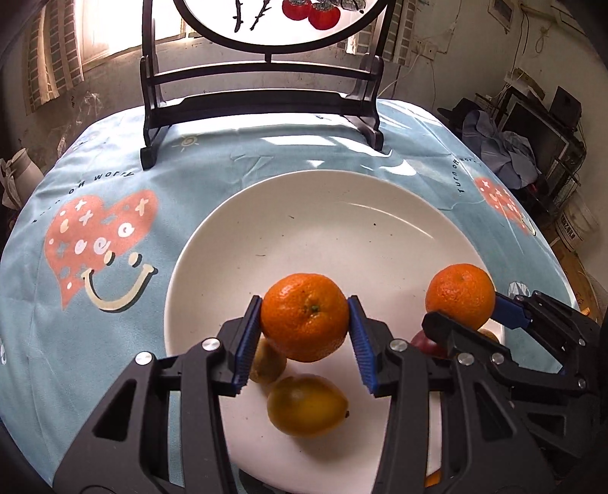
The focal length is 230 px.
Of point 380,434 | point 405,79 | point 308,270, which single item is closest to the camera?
point 380,434

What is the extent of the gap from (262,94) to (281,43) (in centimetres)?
8.5

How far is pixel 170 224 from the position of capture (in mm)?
188

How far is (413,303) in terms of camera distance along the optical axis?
171mm

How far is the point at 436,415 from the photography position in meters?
0.111

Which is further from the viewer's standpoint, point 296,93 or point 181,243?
point 296,93

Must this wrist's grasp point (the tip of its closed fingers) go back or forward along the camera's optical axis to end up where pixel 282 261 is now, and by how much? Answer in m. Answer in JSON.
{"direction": "forward", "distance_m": 0.050}

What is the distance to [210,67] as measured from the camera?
0.765 ft

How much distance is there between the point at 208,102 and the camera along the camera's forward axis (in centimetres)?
27.2

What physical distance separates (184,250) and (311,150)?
216 mm

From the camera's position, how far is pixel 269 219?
0.195 metres

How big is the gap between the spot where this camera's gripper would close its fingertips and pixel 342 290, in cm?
5.2

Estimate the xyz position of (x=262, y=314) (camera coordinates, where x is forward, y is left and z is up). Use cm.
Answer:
(10.3, 1.9, -3.4)

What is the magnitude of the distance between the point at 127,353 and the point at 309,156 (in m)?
0.281

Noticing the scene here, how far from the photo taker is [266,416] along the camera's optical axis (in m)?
0.108

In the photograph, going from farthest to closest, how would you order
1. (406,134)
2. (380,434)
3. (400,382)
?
(406,134), (380,434), (400,382)

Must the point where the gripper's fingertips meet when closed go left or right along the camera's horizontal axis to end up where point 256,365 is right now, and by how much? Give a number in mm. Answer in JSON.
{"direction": "left", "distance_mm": 25}

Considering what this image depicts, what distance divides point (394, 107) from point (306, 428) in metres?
0.620

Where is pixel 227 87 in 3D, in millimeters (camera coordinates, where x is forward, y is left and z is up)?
(760, 310, 622)

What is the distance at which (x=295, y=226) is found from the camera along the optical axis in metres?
0.202

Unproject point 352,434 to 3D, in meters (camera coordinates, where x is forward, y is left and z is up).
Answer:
(0.106, -0.030, -0.120)

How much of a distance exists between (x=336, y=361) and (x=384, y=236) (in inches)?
4.86

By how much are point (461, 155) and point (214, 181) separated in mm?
438

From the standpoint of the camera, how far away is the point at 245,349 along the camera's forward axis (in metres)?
0.081

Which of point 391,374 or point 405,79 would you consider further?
point 405,79

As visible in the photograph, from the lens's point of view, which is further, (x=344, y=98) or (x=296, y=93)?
(x=344, y=98)

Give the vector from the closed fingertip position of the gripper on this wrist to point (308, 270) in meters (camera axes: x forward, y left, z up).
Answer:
(0.049, -0.004, 0.012)
